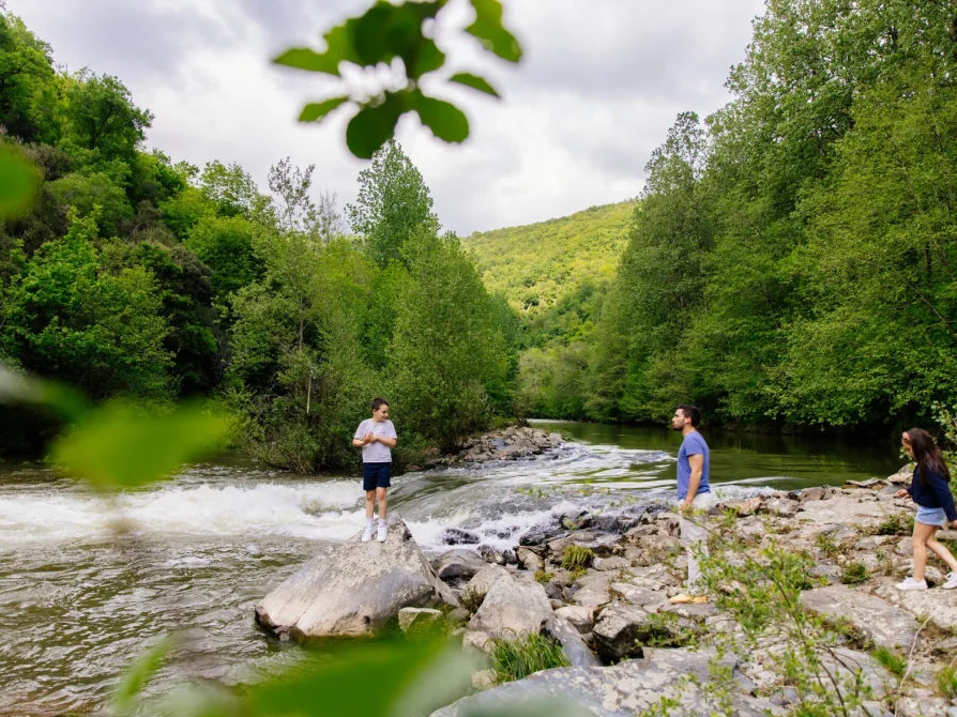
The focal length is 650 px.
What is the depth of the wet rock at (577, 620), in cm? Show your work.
Endpoints: (556, 609), (589, 632)
True span ~ 36.7 cm
Span in pixels = sqrt((589 - 556)**2 + (632 - 609)**2) = 40 px
Distance from the camera = focal length * true span / span in pixels = 650 * 36.7 / 40 = 596.4 cm
